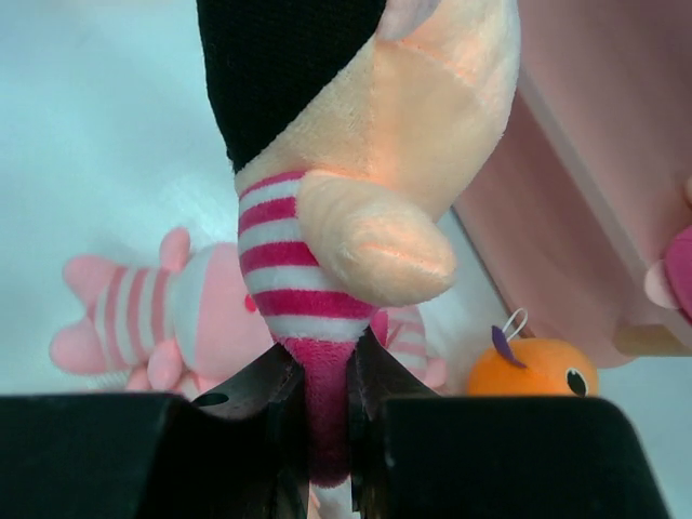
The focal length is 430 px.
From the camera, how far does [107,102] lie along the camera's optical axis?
17.30 inches

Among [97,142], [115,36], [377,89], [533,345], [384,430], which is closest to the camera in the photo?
[384,430]

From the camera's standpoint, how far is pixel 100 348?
33.0cm

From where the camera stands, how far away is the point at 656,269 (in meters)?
0.261

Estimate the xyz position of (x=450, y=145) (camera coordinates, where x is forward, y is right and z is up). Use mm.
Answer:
(104, 25, 29)

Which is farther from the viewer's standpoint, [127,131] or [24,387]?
[127,131]

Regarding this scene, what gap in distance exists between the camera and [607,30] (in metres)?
0.299

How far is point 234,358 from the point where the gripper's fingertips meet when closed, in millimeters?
203

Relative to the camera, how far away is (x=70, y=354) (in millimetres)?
321

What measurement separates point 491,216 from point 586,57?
175 millimetres

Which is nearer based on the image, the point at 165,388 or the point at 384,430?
the point at 384,430

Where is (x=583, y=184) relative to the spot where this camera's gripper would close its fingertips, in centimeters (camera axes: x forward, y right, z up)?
(12.7, 15.9, 7.0)

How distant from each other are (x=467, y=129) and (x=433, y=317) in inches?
13.66

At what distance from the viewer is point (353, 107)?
0.099 meters

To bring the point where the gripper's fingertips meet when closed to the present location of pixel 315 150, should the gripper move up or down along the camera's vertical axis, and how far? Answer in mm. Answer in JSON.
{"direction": "up", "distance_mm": 46}

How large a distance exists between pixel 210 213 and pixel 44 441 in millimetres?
417

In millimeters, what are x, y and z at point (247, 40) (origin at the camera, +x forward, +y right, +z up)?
(99, -24, 52)

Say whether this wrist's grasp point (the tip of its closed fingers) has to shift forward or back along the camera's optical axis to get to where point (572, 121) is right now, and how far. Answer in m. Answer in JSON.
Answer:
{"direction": "forward", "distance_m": 0.128}

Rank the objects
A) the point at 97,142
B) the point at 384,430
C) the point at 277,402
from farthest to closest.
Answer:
1. the point at 97,142
2. the point at 277,402
3. the point at 384,430

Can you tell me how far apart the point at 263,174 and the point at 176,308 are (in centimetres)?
25.3

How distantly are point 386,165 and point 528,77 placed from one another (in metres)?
0.231

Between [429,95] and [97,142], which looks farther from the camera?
[97,142]

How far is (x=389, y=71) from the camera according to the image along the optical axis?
0.312 ft

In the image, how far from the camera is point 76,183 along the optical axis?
0.417 meters

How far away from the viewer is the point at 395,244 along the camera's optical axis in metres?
0.082

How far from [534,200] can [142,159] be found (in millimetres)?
408

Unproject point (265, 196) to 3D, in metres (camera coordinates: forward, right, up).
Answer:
(0.107, -0.021, 0.017)
